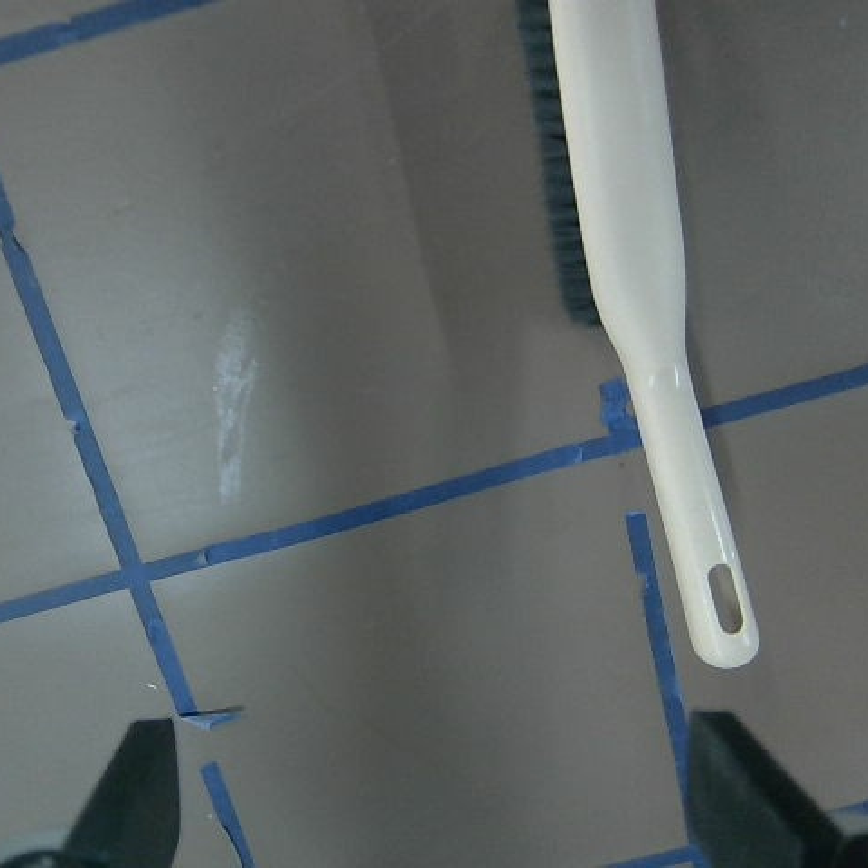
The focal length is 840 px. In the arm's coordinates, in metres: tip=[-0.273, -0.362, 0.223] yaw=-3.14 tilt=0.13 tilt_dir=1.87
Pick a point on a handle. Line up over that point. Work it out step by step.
Handle: at (711, 579)
Spot straight below the gripper: (370, 438)
Offset right in the image ≈ 0.132 m
Offset up in the image ≈ -0.042 m
Image right, in the arm's axes = (cos(yaw), sin(yaw)) = (cos(-3.14), sin(-3.14)) = (-1.000, -0.002)
Image up, in the arm's axes = (-sin(yaw), cos(yaw)) = (0.002, -1.000)
Move = offset right × image right + offset up × image up = 0.132 × (-1.000, -0.002) + (-0.042) × (0.002, -1.000) = (-0.132, 0.042) m
Target = tip + move = (-0.273, -0.362) + (-0.132, 0.042) = (-0.405, -0.320) m
Length of the move = √((-0.132)² + 0.042²) = 0.139 m
Lined up to begin with (within 0.02 m)? 0.139 ≥ 0.02, so no
